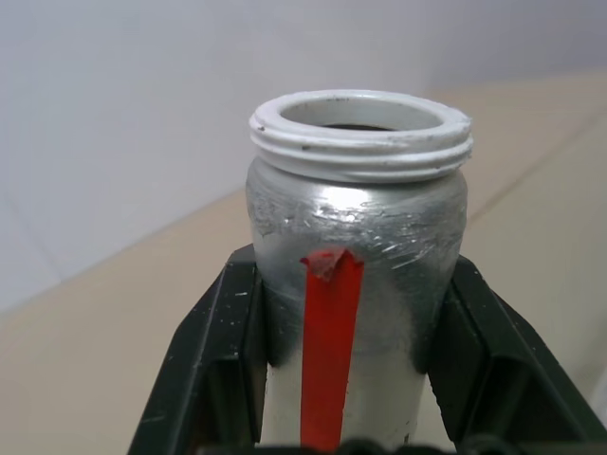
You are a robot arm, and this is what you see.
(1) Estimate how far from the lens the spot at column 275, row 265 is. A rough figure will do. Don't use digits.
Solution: Seven centimetres.
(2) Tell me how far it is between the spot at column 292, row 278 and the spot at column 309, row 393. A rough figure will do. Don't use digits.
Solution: Two centimetres.
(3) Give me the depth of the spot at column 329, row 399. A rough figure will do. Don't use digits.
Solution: Seven centimetres.
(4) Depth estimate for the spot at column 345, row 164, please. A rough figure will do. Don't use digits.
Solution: Six centimetres.
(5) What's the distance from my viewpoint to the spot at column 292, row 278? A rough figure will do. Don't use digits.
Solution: Seven centimetres.
